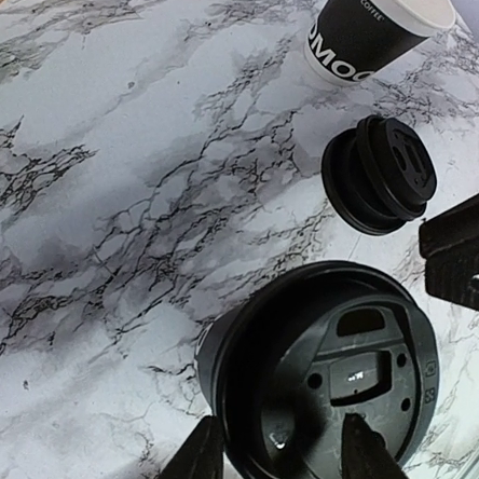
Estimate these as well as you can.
### How far do you have to raise or lower the gripper, in its own frame, to point straight at the cup at (375,17)? Reply in plain English.
Looks like 0.137 m up.

### Side offset from my fingertips to the cup at (375,17)? Reply in plain English.
Approximately 0.064 m to the right.

### How far must the end effector move forward until its tips are level with the cup at (375,17)? Reply in plain English.
0.191 m along the approach axis.

